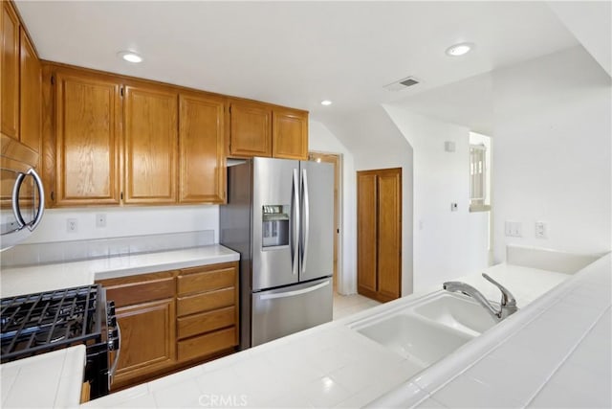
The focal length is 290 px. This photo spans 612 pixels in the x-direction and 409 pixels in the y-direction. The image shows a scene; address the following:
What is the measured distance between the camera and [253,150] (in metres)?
2.83

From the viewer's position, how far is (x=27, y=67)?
1.62 metres

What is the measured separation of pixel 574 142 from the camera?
71.7 inches

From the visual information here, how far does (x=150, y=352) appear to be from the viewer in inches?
81.5

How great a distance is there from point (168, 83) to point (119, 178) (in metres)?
0.86

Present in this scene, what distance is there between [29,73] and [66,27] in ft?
1.20

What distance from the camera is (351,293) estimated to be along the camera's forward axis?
4.07m

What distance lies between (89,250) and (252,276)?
131 cm

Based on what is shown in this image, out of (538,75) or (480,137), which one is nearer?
(538,75)

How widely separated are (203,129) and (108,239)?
1.20 metres

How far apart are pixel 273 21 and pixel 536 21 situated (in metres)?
1.38

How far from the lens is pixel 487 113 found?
330cm

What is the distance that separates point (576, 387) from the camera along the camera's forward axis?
0.49 metres

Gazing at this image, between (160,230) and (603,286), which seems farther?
(160,230)

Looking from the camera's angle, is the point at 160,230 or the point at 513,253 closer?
the point at 513,253

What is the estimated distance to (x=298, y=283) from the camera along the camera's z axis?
2.55m

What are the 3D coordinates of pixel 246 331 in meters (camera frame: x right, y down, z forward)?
(-0.49, 1.04, 2.37)

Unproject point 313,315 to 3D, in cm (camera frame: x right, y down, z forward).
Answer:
(7, 101, 265)

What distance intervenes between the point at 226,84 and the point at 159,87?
1.73 ft

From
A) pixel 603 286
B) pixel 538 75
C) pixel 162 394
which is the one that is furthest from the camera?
pixel 538 75

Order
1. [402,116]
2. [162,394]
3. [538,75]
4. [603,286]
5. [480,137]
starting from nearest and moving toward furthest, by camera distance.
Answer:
[162,394] → [603,286] → [538,75] → [402,116] → [480,137]

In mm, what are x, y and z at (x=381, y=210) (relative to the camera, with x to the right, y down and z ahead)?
(973, 74, 3766)

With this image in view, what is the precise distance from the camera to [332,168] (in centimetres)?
276
